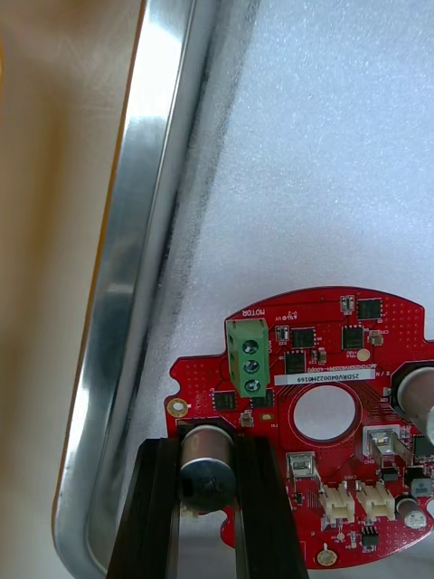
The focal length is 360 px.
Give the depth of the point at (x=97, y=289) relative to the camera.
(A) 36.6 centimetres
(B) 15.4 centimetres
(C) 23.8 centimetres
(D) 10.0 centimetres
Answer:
D
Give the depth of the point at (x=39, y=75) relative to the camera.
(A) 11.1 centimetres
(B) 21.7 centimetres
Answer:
A
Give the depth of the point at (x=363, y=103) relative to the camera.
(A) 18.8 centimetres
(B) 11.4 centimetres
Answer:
B
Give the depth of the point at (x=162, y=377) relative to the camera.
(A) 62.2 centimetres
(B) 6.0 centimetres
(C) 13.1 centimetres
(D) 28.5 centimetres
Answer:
C
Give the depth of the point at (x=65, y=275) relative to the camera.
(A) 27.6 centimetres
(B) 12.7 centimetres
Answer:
B
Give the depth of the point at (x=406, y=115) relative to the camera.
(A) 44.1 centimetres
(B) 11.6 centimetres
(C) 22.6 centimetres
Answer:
B
